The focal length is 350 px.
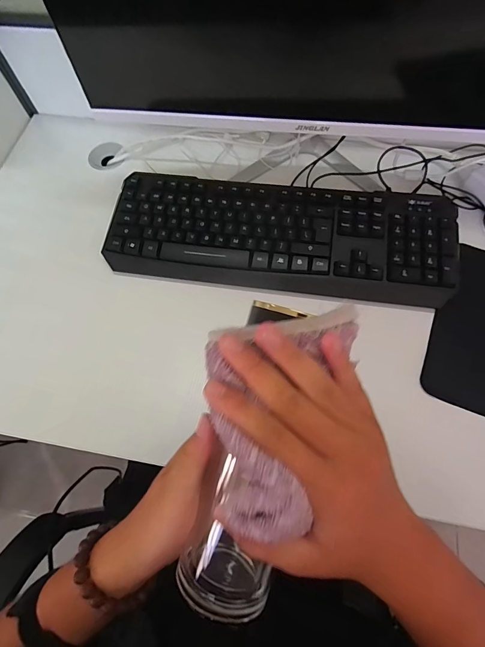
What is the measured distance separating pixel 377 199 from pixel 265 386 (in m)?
0.359

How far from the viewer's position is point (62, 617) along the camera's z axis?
0.258 m

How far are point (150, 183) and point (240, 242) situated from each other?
0.512ft

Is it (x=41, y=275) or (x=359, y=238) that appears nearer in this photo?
(x=359, y=238)

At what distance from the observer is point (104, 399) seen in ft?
2.365

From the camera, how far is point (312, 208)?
44.3cm

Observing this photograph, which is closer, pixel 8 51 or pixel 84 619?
pixel 84 619

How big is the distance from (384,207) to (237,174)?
21.4 centimetres

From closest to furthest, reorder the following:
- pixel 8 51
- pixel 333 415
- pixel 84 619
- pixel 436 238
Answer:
1. pixel 333 415
2. pixel 84 619
3. pixel 436 238
4. pixel 8 51

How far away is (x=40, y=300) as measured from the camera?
606 mm

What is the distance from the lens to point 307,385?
0.186 meters

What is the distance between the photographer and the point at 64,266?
0.619m

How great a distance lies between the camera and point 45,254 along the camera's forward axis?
589 mm

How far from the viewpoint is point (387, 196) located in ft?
1.465

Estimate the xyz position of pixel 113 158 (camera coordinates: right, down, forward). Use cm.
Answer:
(-19.8, -25.3, 53.6)

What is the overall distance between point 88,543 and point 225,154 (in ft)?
1.664

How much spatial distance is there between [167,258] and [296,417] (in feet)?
1.034

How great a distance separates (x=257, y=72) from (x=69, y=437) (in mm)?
854

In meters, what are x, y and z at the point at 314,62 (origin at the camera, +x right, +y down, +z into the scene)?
(0.156, -0.568, 0.759)

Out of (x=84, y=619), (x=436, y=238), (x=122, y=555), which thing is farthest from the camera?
(x=436, y=238)

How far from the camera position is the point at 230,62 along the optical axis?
0.728 metres

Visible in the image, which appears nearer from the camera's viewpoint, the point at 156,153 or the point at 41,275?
the point at 156,153

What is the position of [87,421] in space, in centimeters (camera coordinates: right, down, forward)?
(-31.3, 19.9, 70.6)
